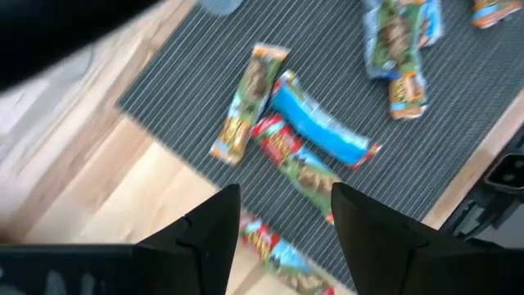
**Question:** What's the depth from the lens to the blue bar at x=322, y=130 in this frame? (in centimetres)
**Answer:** 28.3 cm

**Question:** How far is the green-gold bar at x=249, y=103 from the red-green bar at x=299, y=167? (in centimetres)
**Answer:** 8.6 cm

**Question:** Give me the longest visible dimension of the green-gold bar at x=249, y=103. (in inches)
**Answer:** 5.5 in

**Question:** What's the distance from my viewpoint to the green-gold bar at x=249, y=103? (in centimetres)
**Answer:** 27.9 cm

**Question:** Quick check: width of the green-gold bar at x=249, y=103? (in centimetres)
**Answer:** 3.4 cm

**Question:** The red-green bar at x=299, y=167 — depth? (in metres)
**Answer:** 0.285 m

